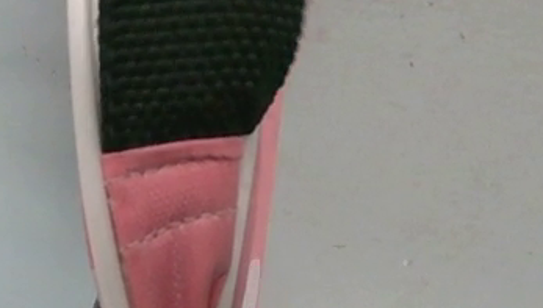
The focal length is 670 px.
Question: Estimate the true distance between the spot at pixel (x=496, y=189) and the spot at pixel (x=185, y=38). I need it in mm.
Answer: Roughly 198 mm

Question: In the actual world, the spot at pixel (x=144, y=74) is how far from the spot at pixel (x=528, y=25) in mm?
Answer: Roughly 203 mm

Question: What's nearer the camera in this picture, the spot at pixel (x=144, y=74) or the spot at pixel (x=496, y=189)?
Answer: The spot at pixel (x=144, y=74)

